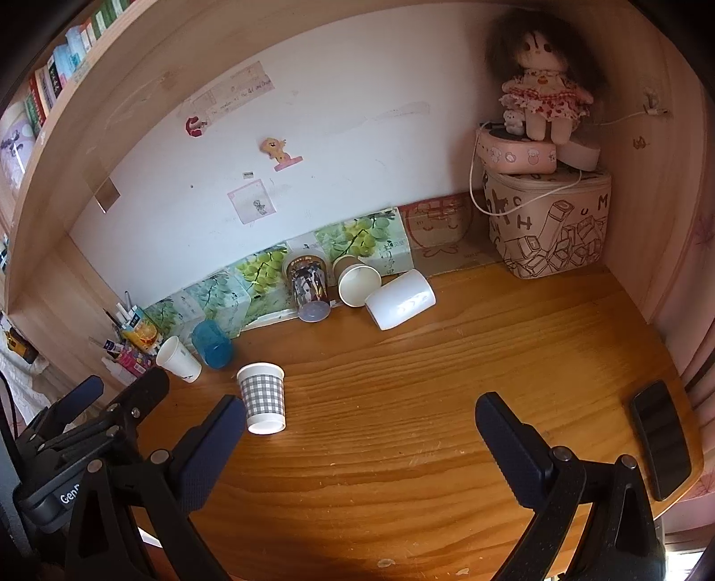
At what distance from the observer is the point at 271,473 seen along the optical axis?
32.1 centimetres

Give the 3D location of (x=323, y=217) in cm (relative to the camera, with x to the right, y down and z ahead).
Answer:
(-7.0, -17.6, 47.4)

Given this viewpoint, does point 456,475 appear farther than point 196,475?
Yes

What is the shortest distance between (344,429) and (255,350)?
25.1cm

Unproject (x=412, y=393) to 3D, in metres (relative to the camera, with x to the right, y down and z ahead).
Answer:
(0.065, 0.101, 0.341)

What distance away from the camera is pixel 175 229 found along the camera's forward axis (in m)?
0.46

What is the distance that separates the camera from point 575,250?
1.109 ft

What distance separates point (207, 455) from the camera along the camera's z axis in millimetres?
73

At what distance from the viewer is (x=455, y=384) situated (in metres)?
0.33

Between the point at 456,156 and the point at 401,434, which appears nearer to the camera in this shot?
the point at 401,434

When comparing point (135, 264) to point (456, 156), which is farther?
point (135, 264)

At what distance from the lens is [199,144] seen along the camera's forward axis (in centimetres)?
34.3

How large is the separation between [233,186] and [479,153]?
0.42m

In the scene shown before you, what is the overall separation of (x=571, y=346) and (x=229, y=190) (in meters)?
0.60

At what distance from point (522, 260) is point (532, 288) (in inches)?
1.96

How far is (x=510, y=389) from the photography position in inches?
11.66

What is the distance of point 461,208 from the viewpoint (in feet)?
1.50
